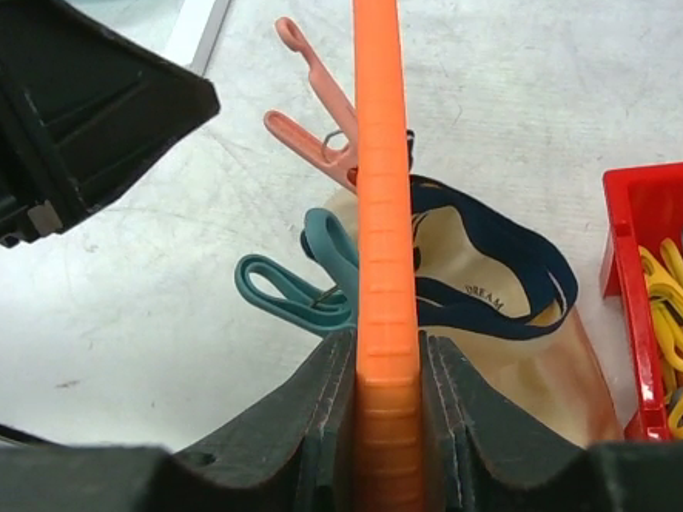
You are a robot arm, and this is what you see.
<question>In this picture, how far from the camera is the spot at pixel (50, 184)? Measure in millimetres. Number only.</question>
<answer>178</answer>
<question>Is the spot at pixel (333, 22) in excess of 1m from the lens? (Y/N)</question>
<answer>N</answer>
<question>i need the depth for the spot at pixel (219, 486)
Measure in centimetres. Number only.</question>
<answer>4.3</answer>
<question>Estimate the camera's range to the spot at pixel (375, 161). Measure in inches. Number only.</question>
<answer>5.0</answer>
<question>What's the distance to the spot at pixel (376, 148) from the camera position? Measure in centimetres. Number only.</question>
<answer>12.8</answer>
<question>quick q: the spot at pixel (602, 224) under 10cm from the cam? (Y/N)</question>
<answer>N</answer>
